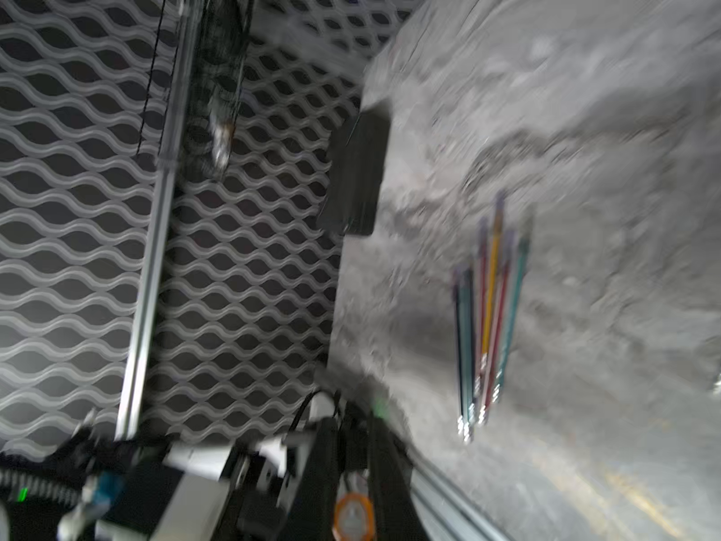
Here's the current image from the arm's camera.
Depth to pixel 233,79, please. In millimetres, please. 671 millimetres
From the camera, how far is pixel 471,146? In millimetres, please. 407 millimetres
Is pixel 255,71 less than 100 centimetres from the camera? yep
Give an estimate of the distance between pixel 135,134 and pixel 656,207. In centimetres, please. 78.9 centimetres
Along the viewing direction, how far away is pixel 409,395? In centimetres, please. 46.1 centimetres
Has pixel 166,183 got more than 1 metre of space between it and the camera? nope
